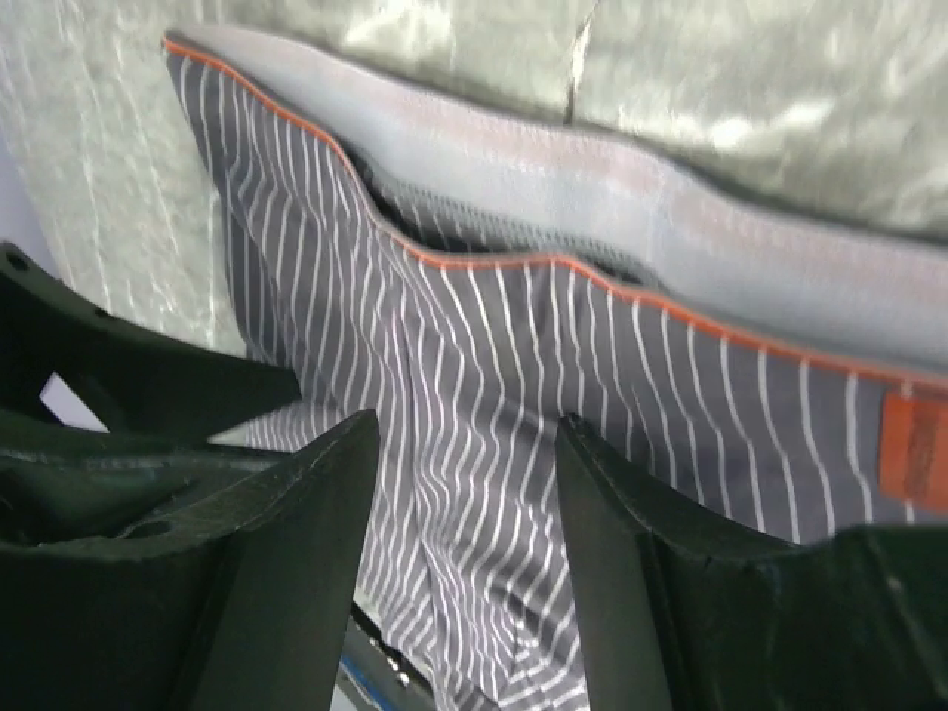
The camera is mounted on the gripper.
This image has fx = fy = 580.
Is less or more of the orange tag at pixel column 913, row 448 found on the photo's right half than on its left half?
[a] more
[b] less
[a]
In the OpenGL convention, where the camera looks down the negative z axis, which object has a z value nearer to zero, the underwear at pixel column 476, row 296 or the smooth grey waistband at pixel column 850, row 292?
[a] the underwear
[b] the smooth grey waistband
[b]
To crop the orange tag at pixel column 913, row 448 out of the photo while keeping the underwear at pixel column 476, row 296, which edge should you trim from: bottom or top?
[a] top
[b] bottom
[b]
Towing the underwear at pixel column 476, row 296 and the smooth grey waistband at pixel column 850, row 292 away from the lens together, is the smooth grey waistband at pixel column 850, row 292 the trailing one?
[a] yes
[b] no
[a]
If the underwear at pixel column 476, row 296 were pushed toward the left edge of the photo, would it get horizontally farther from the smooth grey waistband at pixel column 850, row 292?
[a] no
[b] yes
[b]
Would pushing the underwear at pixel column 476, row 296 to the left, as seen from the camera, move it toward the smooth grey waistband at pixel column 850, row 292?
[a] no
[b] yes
[a]
